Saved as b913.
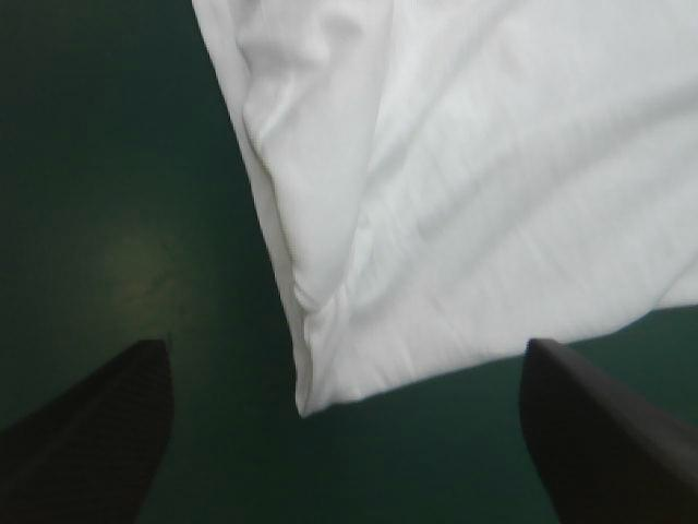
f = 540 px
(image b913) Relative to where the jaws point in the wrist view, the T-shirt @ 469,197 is 0.3in up.
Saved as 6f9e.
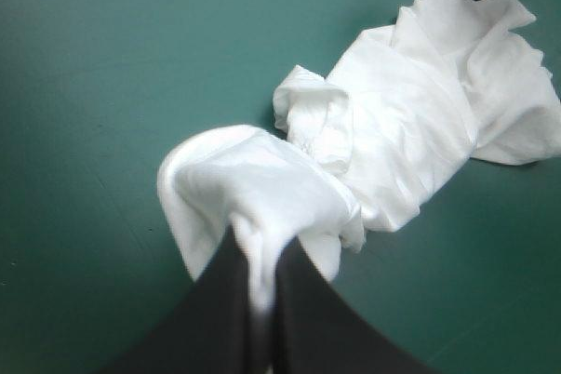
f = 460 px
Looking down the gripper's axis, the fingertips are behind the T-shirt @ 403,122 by 8.7in.
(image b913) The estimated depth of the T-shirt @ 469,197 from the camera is 8.8in.
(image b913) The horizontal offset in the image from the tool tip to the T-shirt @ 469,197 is 2.0in right.
